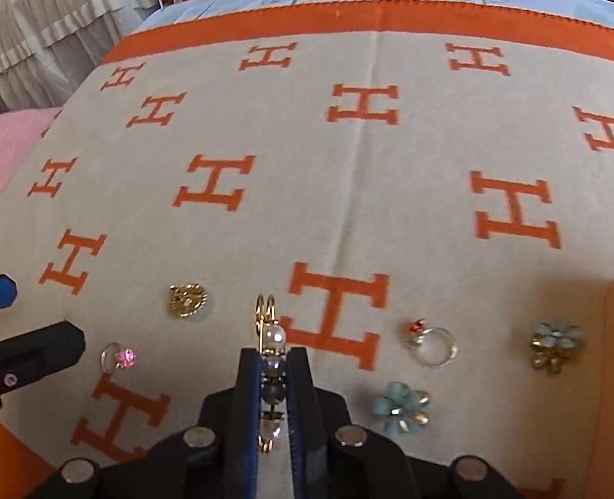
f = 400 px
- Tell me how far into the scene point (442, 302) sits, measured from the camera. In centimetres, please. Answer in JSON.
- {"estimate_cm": 16.4}
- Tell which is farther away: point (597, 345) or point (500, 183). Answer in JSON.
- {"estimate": "point (500, 183)"}
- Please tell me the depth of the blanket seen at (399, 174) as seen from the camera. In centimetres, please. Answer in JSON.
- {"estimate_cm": 20.8}
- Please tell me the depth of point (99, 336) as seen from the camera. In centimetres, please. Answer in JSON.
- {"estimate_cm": 18.7}
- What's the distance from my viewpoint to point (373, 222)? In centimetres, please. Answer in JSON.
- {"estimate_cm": 19.4}
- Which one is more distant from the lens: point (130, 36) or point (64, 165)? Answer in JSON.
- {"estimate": "point (130, 36)"}
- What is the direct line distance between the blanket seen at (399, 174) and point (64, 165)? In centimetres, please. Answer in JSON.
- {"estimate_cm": 27.5}
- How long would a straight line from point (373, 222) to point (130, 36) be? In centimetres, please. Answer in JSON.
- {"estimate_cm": 45.0}
